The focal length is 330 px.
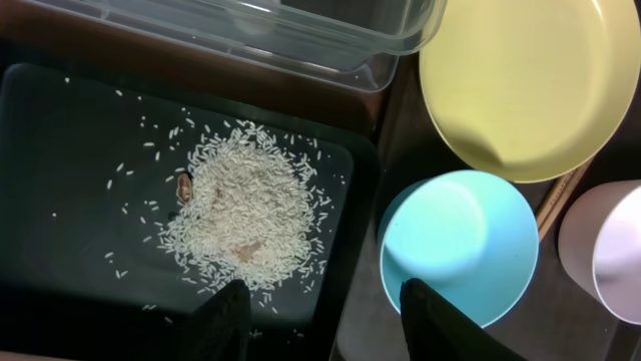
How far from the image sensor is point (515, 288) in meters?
0.243

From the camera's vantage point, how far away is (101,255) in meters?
0.239

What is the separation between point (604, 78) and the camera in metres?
0.264

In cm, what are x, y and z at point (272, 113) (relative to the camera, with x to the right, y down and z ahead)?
(-3.3, -4.4, 21.3)

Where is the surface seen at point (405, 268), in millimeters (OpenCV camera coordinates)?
(68, 72, 270)

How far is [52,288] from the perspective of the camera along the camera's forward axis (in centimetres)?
23.7

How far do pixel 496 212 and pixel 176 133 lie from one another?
250 millimetres

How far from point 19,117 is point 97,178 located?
62mm

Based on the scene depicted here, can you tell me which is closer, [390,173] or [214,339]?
[214,339]

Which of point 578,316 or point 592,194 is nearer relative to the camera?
point 592,194

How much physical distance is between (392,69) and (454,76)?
0.170 ft

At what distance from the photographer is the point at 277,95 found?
242 mm

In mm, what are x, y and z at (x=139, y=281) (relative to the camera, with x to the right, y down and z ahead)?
(-139, 76, 245)

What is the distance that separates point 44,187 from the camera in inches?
8.94

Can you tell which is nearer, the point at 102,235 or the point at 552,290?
the point at 102,235

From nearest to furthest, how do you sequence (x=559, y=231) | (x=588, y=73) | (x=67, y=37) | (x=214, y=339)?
(x=214, y=339)
(x=67, y=37)
(x=588, y=73)
(x=559, y=231)

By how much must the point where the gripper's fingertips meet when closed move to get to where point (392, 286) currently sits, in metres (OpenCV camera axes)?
(0.053, 0.045, 0.148)

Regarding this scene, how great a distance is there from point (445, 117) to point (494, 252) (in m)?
0.115

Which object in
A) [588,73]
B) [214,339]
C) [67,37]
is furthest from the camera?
[588,73]

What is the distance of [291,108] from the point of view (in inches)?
9.63

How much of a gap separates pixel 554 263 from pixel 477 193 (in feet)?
0.386

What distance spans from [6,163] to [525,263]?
1.240 feet

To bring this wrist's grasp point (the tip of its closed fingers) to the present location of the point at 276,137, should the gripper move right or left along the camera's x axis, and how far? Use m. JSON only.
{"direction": "left", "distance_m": 0.034}

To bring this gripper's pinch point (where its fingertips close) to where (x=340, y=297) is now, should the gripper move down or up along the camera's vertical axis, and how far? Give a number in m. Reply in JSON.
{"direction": "down", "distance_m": 0.056}

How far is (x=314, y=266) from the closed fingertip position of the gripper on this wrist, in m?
0.172

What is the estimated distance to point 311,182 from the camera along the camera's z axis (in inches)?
9.97

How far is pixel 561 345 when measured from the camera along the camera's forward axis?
1.006 feet
